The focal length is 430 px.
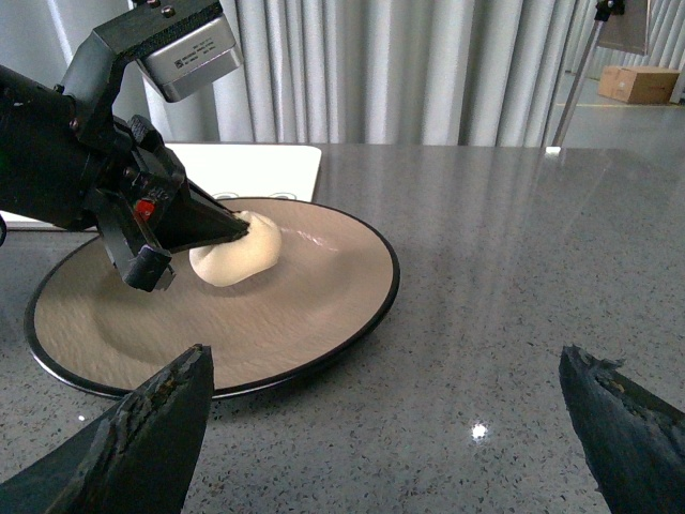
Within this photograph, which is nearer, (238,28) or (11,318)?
(11,318)

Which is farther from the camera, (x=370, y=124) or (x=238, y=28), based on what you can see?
(x=370, y=124)

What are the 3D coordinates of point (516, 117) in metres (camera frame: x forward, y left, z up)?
(0.686, -0.281, 0.235)

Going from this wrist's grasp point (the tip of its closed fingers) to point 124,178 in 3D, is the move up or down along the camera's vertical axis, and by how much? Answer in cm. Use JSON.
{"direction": "up", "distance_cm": 6.5}

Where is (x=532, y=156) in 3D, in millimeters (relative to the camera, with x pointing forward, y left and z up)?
(666, -298, 165)

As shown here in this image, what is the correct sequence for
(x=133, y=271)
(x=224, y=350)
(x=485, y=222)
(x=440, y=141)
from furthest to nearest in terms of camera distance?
(x=440, y=141), (x=485, y=222), (x=224, y=350), (x=133, y=271)

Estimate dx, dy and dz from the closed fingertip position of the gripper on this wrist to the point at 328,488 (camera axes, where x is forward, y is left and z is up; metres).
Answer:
(0.095, 0.015, -0.082)

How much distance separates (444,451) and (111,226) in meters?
0.195

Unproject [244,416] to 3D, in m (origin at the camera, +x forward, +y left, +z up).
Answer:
(0.230, 0.053, -0.083)

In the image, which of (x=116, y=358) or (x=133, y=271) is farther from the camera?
(x=116, y=358)

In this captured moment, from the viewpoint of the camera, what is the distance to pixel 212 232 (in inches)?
10.60

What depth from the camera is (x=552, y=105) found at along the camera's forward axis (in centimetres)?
67.0

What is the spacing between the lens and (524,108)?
2.212 ft

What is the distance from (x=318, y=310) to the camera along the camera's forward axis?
27.9 centimetres

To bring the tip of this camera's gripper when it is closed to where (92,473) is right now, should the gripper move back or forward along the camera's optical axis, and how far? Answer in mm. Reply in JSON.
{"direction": "back", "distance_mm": 38}

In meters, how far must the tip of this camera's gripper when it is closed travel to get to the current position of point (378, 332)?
0.193

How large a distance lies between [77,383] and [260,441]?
0.089 m

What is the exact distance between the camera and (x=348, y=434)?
22.1 cm

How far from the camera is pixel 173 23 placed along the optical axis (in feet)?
0.601

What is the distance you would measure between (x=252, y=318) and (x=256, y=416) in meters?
0.069

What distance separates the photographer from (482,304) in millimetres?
322

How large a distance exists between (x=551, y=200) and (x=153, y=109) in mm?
612

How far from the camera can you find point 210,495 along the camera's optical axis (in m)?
0.192

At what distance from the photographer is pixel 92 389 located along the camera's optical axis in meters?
0.182

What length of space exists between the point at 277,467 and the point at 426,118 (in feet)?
2.050

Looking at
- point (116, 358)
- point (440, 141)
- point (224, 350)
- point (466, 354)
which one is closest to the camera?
point (116, 358)

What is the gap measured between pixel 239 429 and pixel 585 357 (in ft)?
0.594
